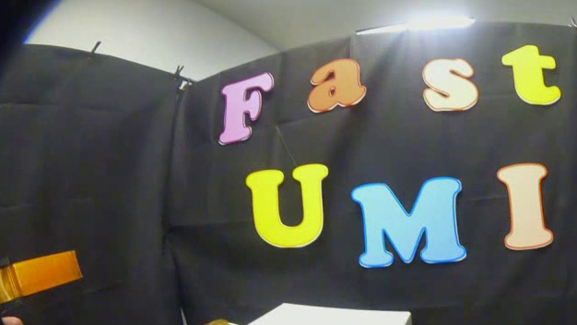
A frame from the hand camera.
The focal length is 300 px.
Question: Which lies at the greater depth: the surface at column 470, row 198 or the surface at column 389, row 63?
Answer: The surface at column 389, row 63

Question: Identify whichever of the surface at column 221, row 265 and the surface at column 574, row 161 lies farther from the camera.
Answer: The surface at column 221, row 265

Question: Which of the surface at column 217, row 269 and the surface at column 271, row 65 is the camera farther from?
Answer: The surface at column 271, row 65

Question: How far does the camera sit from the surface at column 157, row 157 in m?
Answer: 1.284m

